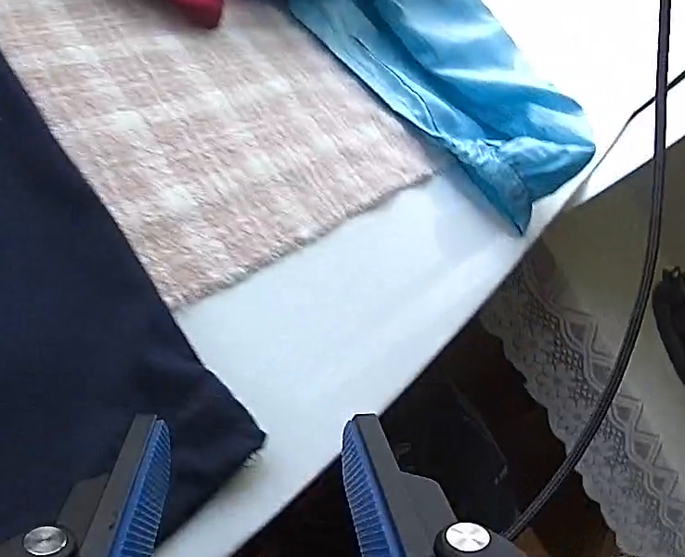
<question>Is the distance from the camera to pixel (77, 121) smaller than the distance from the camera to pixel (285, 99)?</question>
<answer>yes</answer>
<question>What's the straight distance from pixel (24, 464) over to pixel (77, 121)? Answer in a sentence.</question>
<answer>It's about 0.118 metres.</answer>
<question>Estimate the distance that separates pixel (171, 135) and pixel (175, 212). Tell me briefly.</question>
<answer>0.037 metres</answer>
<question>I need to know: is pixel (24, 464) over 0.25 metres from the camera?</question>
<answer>no</answer>
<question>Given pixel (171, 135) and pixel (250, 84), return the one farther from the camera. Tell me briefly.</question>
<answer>Looks like pixel (250, 84).</answer>
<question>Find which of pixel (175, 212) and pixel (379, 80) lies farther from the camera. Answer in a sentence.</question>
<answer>Pixel (379, 80) is deeper.</answer>
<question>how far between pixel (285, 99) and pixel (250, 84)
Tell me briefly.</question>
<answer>0.019 metres or so.</answer>
